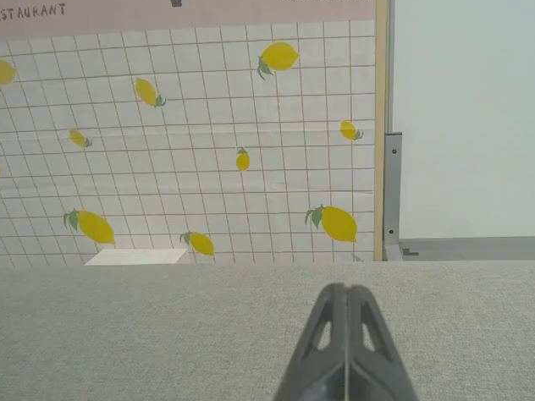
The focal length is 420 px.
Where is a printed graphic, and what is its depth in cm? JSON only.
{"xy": [333, 217], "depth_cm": 90.1}
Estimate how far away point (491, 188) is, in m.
1.027
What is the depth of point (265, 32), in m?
0.745
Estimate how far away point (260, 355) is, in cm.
31.1
